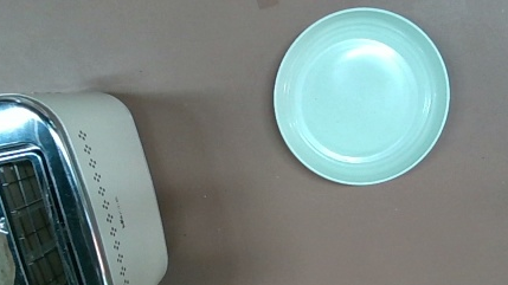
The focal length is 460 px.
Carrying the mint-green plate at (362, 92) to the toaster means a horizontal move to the left in the frame.
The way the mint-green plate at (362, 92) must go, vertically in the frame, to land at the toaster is down.
